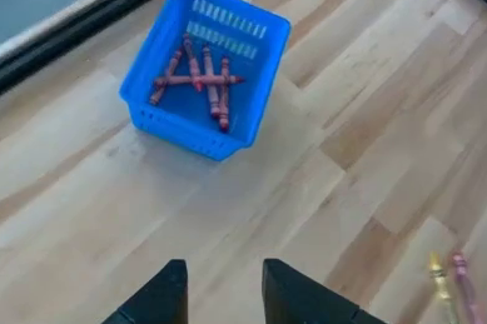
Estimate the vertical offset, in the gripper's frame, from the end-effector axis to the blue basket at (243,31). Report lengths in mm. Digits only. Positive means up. +85
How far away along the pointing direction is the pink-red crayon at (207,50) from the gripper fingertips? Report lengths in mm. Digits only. 350
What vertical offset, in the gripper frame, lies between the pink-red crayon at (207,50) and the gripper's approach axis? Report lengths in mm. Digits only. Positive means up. +67
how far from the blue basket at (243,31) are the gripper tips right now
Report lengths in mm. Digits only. 354
